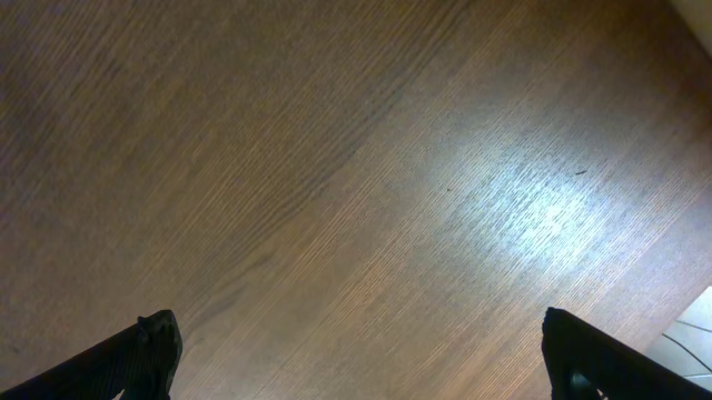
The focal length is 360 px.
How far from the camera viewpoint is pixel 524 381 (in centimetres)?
36.8

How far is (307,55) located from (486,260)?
235 mm

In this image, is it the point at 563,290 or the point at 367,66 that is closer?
the point at 367,66

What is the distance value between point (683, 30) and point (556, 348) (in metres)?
0.37

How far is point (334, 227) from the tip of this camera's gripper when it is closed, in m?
0.21

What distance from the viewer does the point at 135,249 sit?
28.7 centimetres

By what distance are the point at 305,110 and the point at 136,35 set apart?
0.423 feet

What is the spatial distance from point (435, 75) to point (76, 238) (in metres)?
0.31

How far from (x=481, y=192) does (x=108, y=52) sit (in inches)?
12.13

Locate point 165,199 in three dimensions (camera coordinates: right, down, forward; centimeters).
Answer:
(-14.7, 0.1, 28.1)

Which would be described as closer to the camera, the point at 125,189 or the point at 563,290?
the point at 125,189

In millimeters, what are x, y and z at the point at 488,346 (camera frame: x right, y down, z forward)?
(134, 145, 353)

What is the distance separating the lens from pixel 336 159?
292mm

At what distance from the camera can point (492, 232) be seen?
32.5 cm

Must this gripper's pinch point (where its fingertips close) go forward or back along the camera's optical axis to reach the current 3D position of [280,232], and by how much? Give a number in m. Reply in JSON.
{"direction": "forward", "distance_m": 0.205}

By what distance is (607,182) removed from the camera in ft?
1.08

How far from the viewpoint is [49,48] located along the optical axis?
0.25 meters

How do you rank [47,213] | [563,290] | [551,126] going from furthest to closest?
[563,290]
[551,126]
[47,213]

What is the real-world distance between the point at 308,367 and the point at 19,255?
0.25 metres

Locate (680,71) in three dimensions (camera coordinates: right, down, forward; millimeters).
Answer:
(287, -112, 314)

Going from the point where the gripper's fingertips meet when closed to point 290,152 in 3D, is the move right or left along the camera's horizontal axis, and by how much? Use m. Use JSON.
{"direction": "left", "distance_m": 0.049}

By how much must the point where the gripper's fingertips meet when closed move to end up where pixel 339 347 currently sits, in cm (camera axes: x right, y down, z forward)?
(-1.2, 10.2, 23.6)

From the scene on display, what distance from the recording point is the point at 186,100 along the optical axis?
26.7 cm

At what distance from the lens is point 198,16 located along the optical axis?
0.840 feet

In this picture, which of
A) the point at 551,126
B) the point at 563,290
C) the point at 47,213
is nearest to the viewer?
the point at 47,213

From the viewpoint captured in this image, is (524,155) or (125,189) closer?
(125,189)

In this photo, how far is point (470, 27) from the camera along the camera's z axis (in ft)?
0.93
